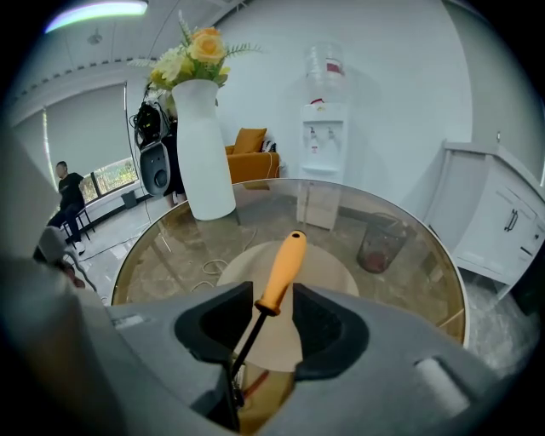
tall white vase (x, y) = (208, 157)
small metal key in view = no
